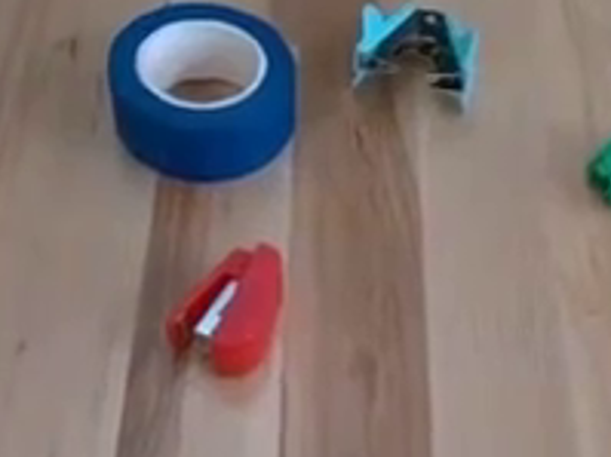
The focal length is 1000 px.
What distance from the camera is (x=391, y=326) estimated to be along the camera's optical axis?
310mm

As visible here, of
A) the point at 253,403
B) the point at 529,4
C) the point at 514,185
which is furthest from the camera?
the point at 529,4

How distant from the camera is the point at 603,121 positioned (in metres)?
0.375

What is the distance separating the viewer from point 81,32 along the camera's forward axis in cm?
39.5

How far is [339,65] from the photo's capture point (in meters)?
0.389

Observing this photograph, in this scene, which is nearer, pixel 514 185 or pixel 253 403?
pixel 253 403

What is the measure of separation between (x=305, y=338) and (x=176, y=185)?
7.4cm

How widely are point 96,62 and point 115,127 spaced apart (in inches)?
1.52

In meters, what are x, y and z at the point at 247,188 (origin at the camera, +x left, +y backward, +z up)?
(0.018, -0.346, 0.013)

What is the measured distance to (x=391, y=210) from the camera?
34.2cm

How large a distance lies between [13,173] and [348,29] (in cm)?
13.8

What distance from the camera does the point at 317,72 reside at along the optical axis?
0.386 metres

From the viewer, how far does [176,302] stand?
0.315m

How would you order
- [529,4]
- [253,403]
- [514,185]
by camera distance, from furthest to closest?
[529,4]
[514,185]
[253,403]

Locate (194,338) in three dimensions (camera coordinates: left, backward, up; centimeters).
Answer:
(3.1, -29.8, -3.3)

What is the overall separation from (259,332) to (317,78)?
0.125 m

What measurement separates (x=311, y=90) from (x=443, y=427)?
0.483ft

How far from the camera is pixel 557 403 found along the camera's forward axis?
0.960 feet

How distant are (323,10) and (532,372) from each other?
7.12 inches

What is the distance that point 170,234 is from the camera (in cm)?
33.2

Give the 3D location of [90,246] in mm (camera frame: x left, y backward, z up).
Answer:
(65, -329, -7)

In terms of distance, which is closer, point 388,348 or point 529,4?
point 388,348

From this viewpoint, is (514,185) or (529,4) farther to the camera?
(529,4)
